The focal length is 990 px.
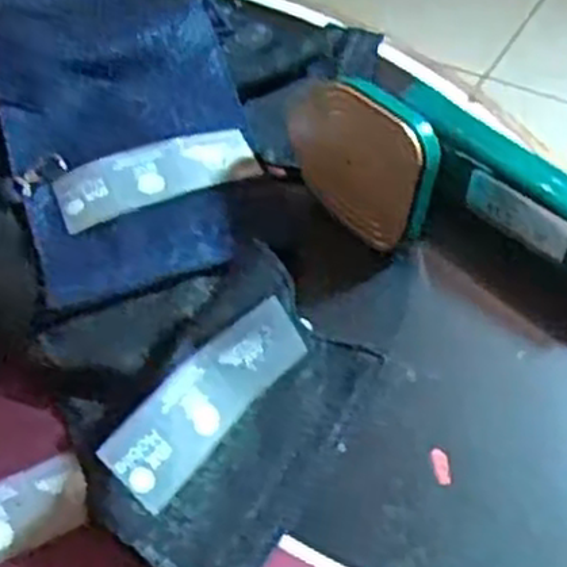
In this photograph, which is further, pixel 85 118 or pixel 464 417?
pixel 85 118

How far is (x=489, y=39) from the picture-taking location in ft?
6.362

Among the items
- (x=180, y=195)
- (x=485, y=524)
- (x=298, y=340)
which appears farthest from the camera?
(x=180, y=195)

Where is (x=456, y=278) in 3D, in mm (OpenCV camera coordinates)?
(92, -3, 523)

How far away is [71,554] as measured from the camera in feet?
1.471

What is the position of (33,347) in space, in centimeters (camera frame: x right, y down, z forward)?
(-12.4, 3.1, 50.7)

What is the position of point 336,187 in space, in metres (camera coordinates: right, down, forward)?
(0.030, -0.054, 0.561)

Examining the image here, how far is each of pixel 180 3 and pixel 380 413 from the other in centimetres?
29.4

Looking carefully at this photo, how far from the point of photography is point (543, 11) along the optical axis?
1535 millimetres

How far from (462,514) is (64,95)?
1.067 ft

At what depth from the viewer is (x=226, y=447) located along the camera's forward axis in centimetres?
47.4

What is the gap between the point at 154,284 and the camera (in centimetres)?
52.2

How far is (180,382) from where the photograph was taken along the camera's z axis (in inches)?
18.39

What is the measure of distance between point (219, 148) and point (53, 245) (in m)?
0.109

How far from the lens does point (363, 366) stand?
1.625 feet

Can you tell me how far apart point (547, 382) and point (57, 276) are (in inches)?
10.09

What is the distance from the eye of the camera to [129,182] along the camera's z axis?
21.68 inches

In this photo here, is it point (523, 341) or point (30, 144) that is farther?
point (30, 144)

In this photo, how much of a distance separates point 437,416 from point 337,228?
130 millimetres

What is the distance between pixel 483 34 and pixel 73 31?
1485mm

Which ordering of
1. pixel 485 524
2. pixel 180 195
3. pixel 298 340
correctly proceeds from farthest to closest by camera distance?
pixel 180 195 > pixel 298 340 > pixel 485 524

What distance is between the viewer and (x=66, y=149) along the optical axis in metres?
0.568

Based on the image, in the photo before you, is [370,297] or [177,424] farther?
[370,297]
